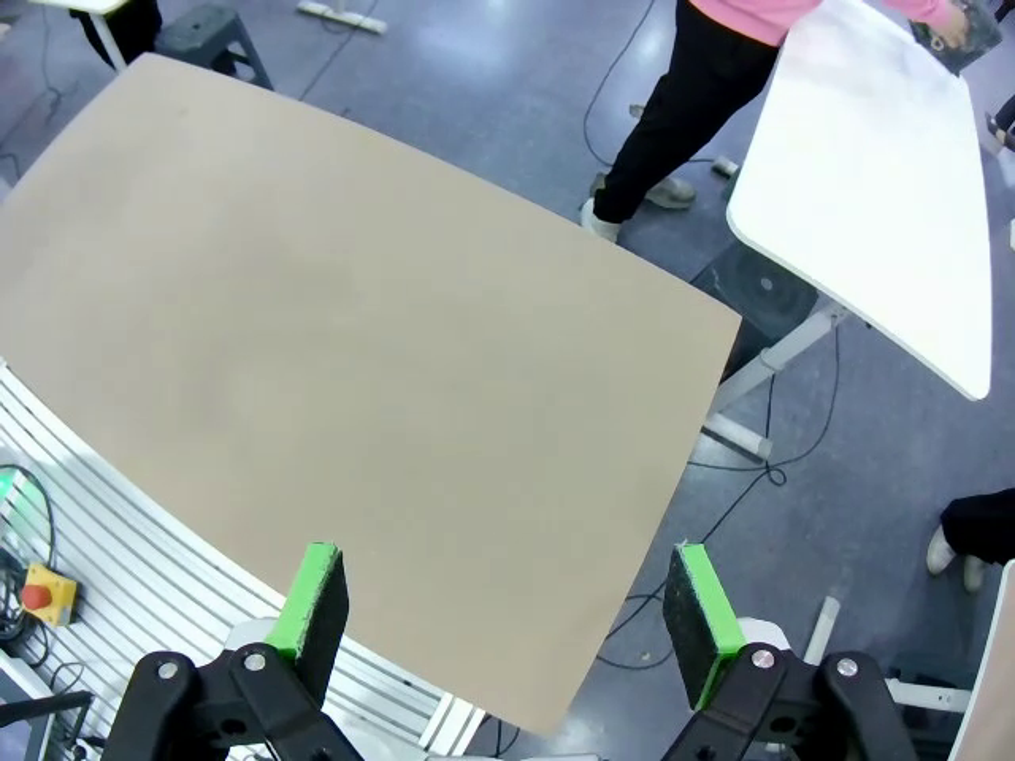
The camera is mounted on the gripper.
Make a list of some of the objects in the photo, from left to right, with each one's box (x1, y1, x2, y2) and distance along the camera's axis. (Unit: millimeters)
white table: [0, 360, 485, 761]; 682 mm
gray plastic stool: [155, 5, 273, 90]; 1497 mm
gray plastic stool: [691, 241, 818, 379]; 1310 mm
white table: [706, 0, 991, 457]; 894 mm

